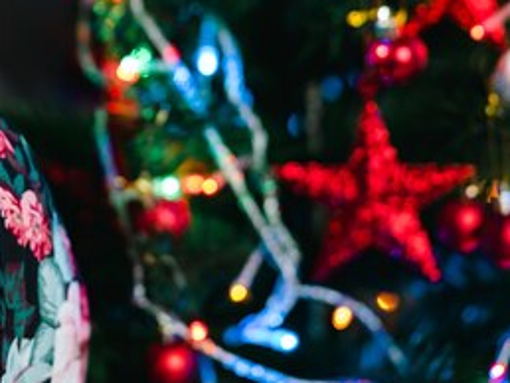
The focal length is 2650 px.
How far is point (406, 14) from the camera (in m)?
1.67
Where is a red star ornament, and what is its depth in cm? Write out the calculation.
Pixel: (374, 200)
Edge pixels: (281, 178), (467, 180)
Size in the image = √((467 - 281)² + (180 - 178)²) = 186 px
Actual size ≈ 11.8 cm
Distance = focal length · actual size / size in the image = 2650 · 11.8 / 186 = 168.1 cm
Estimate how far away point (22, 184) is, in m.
1.33
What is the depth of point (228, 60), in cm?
173.1
